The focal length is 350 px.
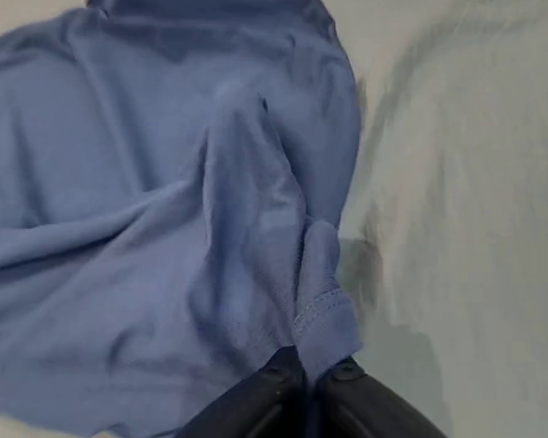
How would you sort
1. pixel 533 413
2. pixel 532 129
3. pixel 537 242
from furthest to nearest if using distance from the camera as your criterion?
pixel 532 129 > pixel 537 242 > pixel 533 413

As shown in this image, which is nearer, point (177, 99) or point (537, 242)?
point (537, 242)

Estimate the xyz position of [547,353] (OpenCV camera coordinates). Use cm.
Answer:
(15.3, 8.0, 14.8)

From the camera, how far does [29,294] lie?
0.553ft

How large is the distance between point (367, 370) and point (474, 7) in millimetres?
359

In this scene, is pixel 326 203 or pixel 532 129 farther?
pixel 532 129

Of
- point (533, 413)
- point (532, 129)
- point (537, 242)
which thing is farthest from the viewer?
point (532, 129)

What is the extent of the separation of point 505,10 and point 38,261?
47.7cm

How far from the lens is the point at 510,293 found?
0.540ft

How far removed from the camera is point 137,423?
0.466 ft

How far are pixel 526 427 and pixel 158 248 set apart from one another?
0.738 ft

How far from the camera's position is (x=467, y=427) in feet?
0.456

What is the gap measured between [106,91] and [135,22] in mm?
65

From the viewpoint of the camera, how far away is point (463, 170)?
0.198 m

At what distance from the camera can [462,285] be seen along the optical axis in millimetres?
169

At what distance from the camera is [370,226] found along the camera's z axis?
18.6 cm

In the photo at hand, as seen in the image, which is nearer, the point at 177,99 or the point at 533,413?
the point at 533,413

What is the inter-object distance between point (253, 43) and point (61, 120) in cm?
15.1

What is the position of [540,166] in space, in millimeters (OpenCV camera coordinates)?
(189, -36, 197)

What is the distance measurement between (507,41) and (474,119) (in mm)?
135

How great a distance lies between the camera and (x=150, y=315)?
163mm

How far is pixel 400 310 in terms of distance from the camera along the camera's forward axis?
6.58 inches

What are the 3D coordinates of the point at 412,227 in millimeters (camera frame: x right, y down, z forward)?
(78, 5, 185)
